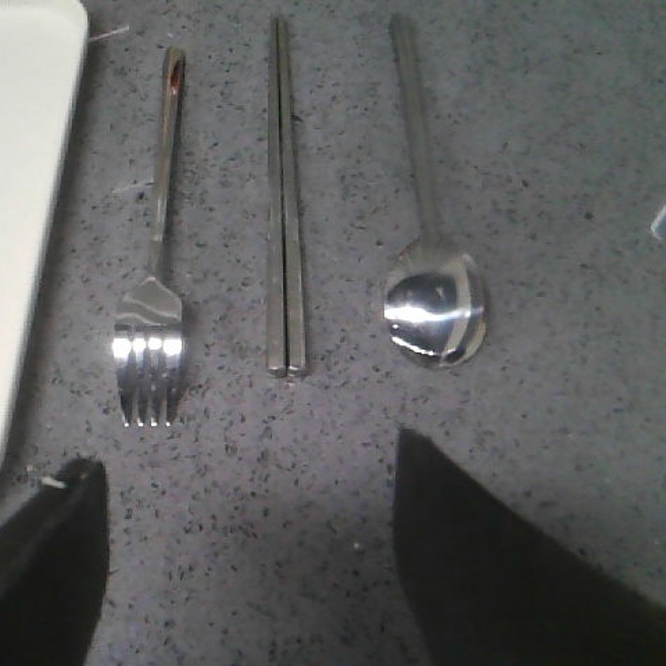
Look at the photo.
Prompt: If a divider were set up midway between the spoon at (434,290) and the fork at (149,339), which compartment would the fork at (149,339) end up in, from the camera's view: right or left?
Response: left

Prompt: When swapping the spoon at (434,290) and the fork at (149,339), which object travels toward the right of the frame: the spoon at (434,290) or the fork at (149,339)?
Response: the fork

